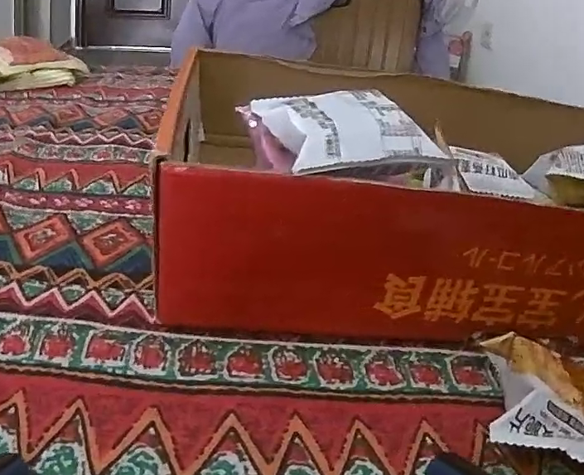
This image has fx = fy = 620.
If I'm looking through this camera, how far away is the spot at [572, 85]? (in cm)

143.9

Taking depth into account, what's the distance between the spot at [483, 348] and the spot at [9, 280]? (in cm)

20.8

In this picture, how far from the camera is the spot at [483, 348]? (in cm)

24.9

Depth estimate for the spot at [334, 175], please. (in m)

0.219

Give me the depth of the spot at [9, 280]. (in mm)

255

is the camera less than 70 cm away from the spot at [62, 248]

Yes.

